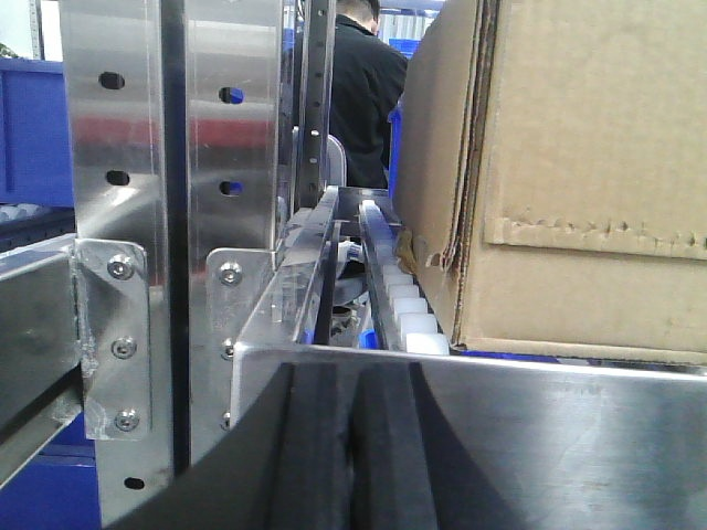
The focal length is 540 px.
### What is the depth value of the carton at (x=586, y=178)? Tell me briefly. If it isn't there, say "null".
Looks like 21.9 centimeters.

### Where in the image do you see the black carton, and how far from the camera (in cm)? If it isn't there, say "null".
null

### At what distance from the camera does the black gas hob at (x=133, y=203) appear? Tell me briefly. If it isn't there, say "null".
null

